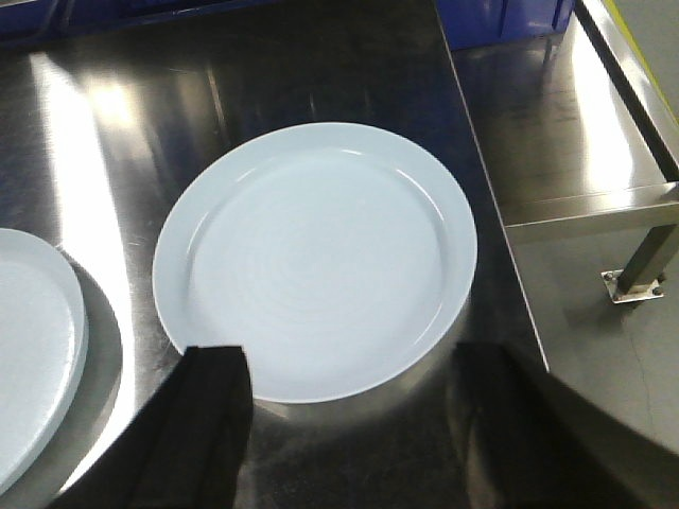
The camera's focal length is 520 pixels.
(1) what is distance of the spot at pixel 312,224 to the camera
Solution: Seen from the camera, the spot at pixel 312,224 lies at a depth of 32.9 centimetres.
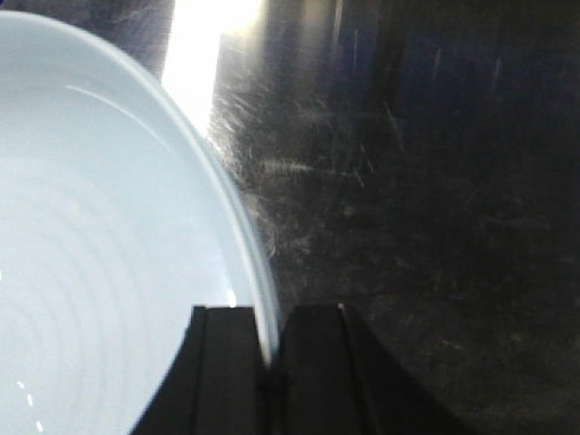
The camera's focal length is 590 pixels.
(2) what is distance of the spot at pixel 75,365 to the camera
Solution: Seen from the camera, the spot at pixel 75,365 lies at a depth of 16.3 centimetres.
